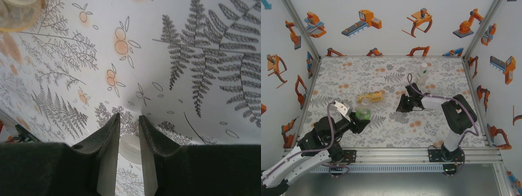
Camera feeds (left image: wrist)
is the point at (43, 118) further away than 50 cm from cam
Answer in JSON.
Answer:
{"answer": false}
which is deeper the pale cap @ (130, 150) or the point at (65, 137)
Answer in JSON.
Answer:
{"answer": "point at (65, 137)"}
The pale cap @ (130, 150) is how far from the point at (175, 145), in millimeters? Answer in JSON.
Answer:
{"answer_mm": 116}
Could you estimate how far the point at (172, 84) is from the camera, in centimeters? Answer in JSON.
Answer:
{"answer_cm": 11.4}
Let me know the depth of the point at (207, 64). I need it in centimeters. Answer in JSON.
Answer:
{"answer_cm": 9.4}
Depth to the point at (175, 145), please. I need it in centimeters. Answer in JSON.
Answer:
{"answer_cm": 7.8}
